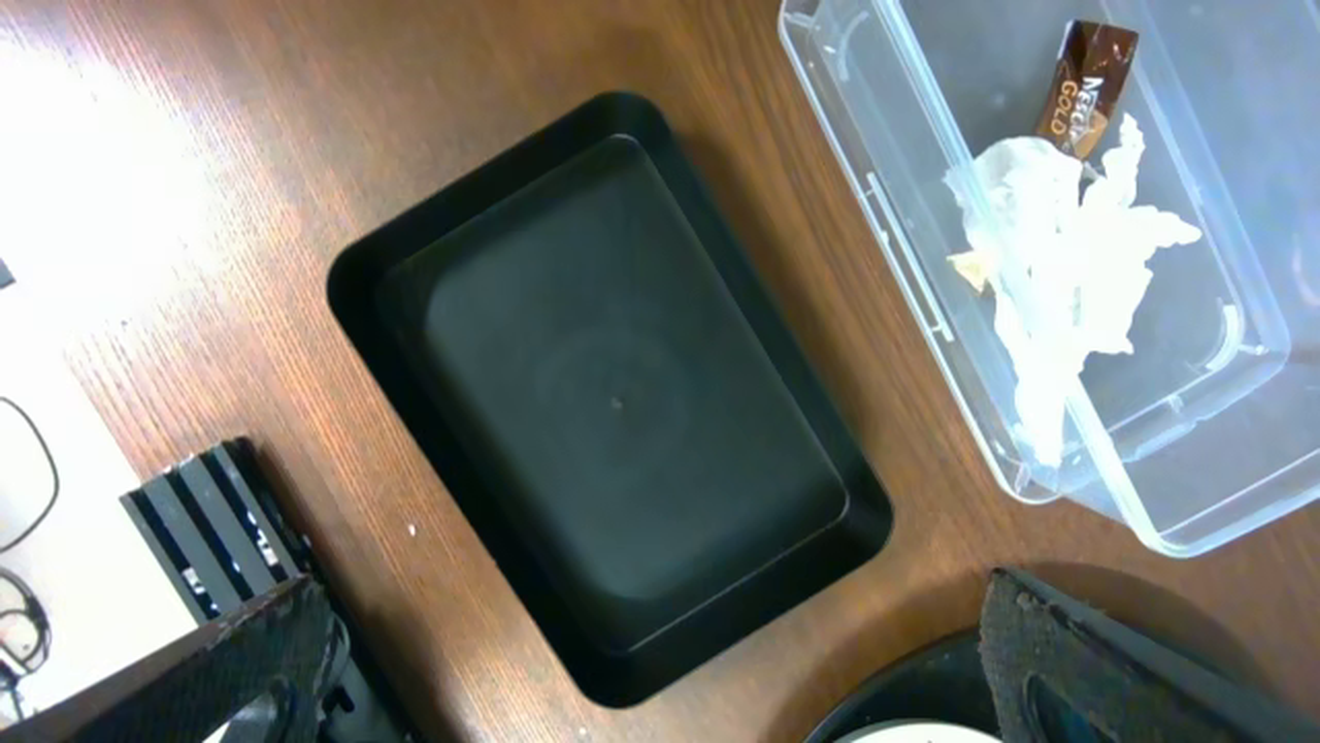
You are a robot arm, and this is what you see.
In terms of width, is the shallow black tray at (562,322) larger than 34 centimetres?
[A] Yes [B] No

B

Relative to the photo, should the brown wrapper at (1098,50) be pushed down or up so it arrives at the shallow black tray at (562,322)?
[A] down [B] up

A

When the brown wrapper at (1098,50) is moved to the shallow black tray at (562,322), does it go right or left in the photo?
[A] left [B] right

A

